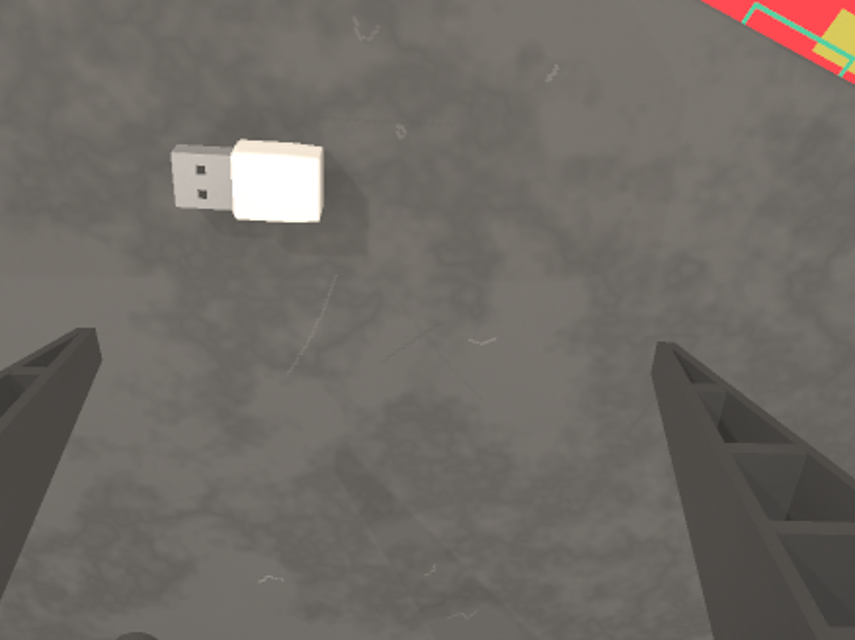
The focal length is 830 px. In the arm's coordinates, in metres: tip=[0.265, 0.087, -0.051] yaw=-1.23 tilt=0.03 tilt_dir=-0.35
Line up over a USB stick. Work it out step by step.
USB stick: pixel (250, 180)
Where the gripper would land: (385, 255)
Gap right in the picture ≈ -0.026 m
Gap up in the picture ≈ 0.021 m
Picture right, in the arm's axes = (cos(yaw), sin(yaw)) = (cos(-1.23), sin(-1.23)) = (0.334, -0.942)
Picture up, in the arm's axes = (-sin(yaw), cos(yaw)) = (0.942, 0.334)
Move = gap right × picture right + gap up × picture up = -0.026 × (0.334, -0.942) + 0.021 × (0.942, 0.334) = (0.011, 0.032) m
Target = tip + move = (0.265, 0.087) + (0.011, 0.032) = (0.276, 0.119) m
Length of the move = √(0.011² + 0.032²) = 0.034 m
Lined up already (within 0.02 m)? 0.034 ≥ 0.02, so no
